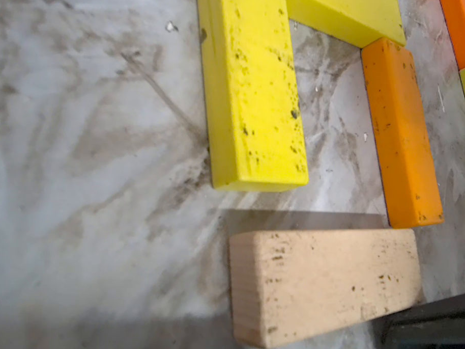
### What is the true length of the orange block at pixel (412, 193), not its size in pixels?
Roughly 8.6 centimetres at its longest.

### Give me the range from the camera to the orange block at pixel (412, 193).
Roughly 15.7 centimetres from the viewpoint.

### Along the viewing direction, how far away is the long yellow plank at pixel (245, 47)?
Close to 10.5 centimetres.

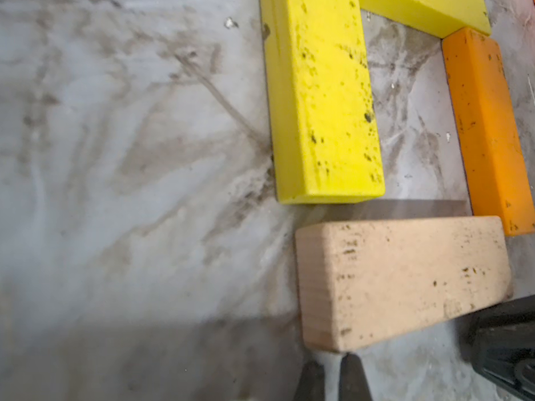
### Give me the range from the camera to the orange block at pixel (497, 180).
Roughly 15.7 centimetres from the viewpoint.

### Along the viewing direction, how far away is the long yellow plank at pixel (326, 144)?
Close to 10.0 centimetres.

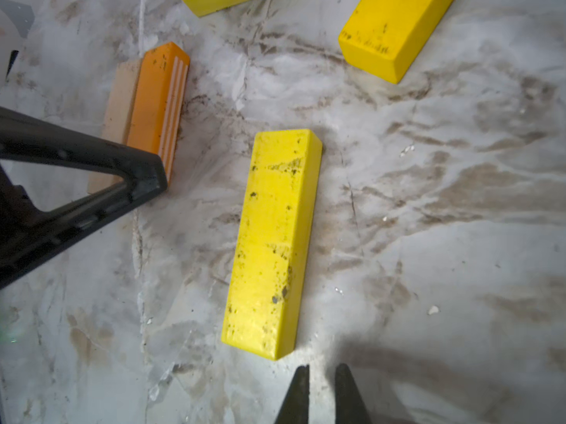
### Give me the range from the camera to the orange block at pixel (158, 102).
Roughly 15.8 centimetres from the viewpoint.

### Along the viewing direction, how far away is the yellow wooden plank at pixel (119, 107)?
Close to 17.6 centimetres.

